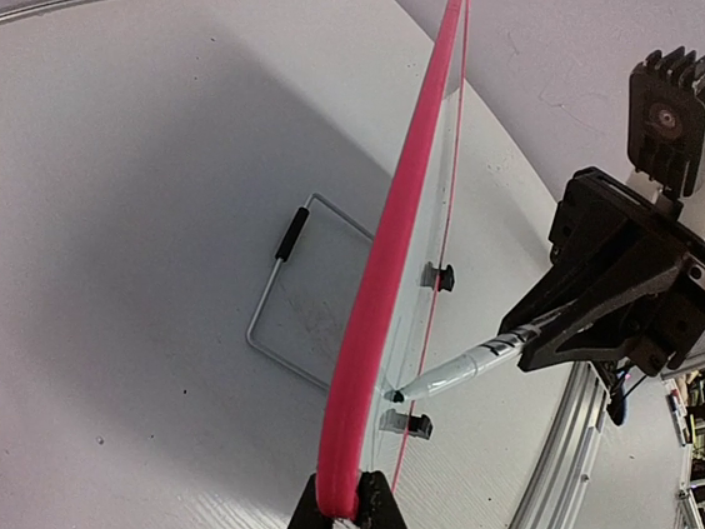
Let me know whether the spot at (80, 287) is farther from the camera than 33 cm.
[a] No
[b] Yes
[a]
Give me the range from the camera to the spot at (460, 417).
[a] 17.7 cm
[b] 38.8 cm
[b]
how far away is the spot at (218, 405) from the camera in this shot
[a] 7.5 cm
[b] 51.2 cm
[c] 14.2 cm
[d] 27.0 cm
[d]
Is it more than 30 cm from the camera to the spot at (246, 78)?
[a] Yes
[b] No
[a]
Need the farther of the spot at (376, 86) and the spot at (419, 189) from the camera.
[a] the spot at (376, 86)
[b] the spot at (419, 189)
[a]
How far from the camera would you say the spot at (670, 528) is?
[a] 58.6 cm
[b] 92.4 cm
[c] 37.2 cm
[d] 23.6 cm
[a]
